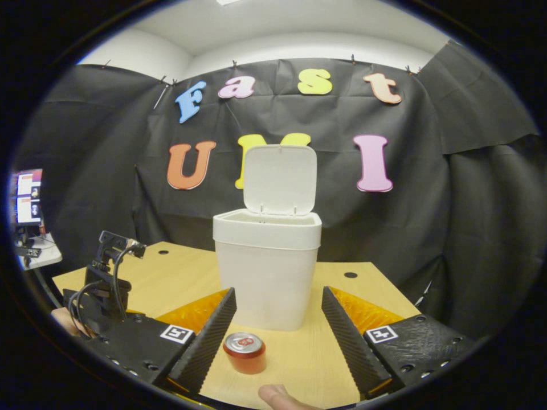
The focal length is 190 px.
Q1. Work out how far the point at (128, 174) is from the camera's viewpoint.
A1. Approximately 87.7 centimetres

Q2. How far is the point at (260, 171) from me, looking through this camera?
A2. Approximately 47.3 centimetres

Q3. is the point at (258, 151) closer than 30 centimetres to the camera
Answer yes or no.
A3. No

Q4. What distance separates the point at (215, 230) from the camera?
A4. Approximately 31.5 centimetres

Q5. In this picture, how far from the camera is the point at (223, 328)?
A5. Approximately 9.6 centimetres

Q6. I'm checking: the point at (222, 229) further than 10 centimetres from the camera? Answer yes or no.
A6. Yes

